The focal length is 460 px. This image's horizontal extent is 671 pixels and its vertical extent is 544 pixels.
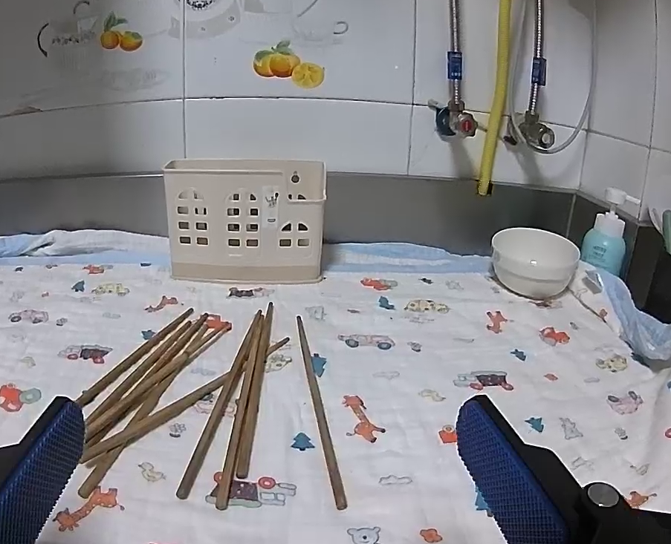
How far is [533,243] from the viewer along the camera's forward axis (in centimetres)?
62.3

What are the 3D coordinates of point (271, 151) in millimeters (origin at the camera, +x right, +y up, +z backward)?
(-90, 176, -643)

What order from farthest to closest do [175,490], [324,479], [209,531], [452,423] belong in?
[452,423]
[324,479]
[175,490]
[209,531]

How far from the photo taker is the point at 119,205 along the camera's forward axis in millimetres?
612

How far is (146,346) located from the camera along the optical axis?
40.6cm

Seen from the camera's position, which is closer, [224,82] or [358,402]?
[358,402]

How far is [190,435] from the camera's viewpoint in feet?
1.037

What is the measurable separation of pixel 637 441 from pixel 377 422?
0.244 metres

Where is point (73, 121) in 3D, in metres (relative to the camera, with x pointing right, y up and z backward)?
(-0.385, 0.231, -0.578)

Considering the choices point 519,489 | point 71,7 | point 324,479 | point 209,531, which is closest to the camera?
point 519,489

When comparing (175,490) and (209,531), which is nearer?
(209,531)

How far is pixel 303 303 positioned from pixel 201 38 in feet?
1.296

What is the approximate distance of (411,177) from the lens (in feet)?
2.207

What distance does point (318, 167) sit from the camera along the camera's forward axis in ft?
1.863

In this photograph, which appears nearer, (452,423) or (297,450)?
(297,450)

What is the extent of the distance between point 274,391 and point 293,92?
1.404 ft

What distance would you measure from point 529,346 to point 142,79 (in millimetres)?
611

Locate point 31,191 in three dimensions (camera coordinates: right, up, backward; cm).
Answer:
(-46.2, 12.8, -58.3)

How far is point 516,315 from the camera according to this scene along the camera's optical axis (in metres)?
0.526

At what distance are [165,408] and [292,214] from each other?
28.4 centimetres

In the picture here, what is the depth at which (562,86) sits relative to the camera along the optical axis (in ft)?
2.109

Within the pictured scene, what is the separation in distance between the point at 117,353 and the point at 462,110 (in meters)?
0.549

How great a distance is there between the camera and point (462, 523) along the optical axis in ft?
0.848
